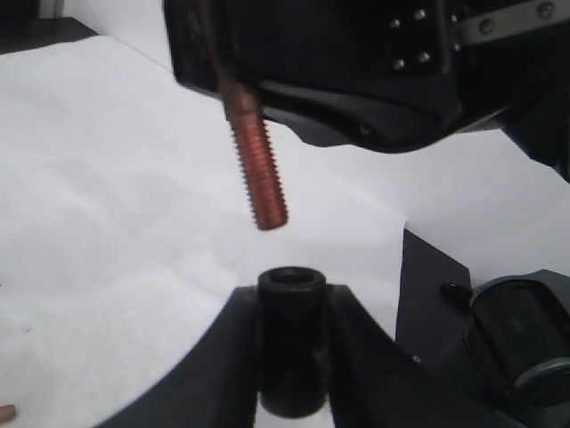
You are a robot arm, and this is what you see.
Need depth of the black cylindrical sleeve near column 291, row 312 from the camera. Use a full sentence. Relative to the camera, the black cylindrical sleeve near column 291, row 312 sits at a depth of 10.2 cm.
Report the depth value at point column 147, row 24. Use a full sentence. From the viewpoint of this photo, point column 147, row 24 is 70.0 cm away.
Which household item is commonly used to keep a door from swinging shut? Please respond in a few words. A doorstop
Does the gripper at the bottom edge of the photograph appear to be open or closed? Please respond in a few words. Closed on an object
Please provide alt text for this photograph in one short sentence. A copper-coloured threaded rod points downward near a black cylinder, above a white surface.
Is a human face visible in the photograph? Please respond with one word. No
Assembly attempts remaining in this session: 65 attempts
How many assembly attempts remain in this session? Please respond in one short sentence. There are 65 attempts remaining in this session.
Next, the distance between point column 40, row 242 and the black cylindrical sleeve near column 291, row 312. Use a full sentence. As the crow flies, point column 40, row 242 to the black cylindrical sleeve near column 291, row 312 is 35.8 cm.
